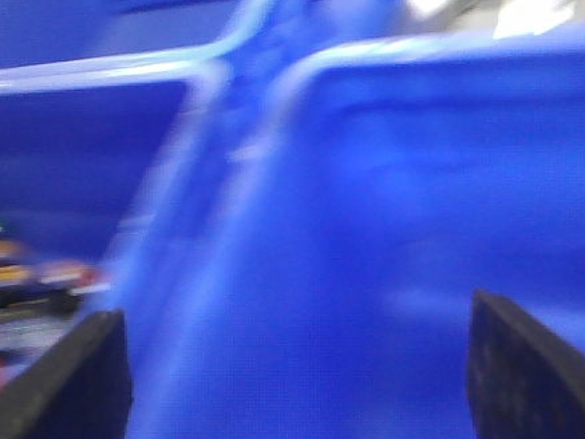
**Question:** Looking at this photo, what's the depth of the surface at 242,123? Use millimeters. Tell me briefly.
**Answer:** Close to 384mm.

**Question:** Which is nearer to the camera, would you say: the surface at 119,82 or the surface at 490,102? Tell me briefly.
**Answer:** It looks like the surface at 490,102 is nearer.

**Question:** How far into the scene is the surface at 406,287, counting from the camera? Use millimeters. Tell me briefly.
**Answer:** Roughly 425mm from the viewpoint.

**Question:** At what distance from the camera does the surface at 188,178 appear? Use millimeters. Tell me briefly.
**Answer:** 340mm from the camera.

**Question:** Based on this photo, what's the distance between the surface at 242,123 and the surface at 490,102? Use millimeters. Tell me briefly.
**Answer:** Just about 142mm.

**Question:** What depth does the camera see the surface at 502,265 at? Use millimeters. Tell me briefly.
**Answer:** About 405mm.

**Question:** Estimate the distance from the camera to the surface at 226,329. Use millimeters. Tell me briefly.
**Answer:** Close to 283mm.

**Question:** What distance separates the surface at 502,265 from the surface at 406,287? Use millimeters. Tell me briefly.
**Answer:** About 60mm apart.

